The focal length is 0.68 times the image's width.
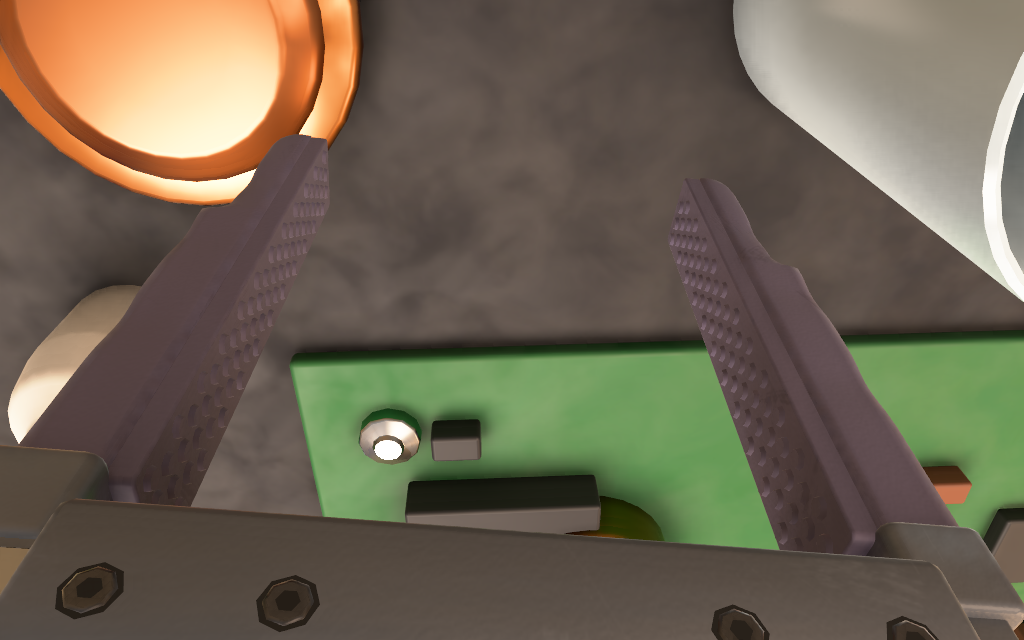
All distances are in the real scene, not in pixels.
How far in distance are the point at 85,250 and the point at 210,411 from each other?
0.23m

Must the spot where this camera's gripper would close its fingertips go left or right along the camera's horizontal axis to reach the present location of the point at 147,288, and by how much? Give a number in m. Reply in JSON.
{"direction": "left", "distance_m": 0.052}

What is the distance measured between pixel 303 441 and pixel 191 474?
0.834 feet

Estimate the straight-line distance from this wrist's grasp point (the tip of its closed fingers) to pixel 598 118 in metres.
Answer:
0.11

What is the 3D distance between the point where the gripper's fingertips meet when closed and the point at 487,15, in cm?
10.4

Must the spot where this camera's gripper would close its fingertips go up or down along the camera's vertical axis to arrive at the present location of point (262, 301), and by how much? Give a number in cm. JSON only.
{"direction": "down", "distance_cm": 2.7}

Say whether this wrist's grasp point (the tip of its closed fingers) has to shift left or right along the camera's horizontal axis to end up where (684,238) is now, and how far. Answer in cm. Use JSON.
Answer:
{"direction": "right", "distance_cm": 4.0}

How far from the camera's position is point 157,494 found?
8.3cm

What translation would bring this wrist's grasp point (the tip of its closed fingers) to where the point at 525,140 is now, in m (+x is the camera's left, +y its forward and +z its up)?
(-0.007, 0.097, 0.036)

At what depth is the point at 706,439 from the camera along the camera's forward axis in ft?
1.09

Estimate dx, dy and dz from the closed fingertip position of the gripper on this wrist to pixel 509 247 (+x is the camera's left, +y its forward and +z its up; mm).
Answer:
(-1, 121, -1)

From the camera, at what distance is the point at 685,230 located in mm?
158

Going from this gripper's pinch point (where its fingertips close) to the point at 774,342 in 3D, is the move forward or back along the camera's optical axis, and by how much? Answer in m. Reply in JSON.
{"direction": "back", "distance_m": 0.053}

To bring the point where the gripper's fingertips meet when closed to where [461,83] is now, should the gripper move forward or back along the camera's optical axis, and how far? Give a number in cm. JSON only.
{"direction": "forward", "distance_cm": 8.5}

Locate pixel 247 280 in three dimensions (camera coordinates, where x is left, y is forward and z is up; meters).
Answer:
(0.041, 0.110, 0.006)

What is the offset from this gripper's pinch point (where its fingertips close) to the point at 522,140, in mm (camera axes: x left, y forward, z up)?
(-6, 97, 36)

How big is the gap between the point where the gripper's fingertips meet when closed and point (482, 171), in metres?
0.11

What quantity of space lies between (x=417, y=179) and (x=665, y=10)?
0.11 meters

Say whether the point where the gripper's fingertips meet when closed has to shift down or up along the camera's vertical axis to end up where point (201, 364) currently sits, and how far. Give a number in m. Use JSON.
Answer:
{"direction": "down", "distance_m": 0.036}

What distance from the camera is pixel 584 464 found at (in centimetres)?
33.8
